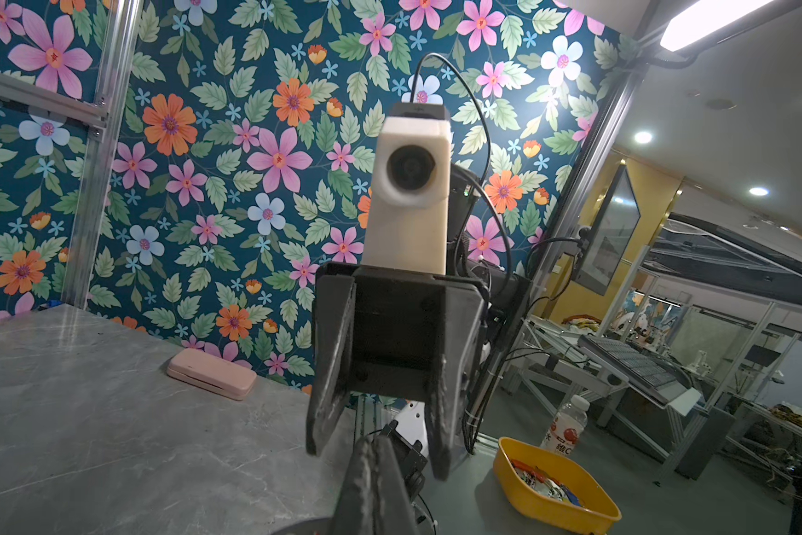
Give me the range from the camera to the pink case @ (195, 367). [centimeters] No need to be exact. 63
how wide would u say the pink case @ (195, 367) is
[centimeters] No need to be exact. 7
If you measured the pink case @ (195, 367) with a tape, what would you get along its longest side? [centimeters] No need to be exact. 17
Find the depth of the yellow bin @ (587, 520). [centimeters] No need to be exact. 61
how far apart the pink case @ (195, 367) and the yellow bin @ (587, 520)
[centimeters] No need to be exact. 84
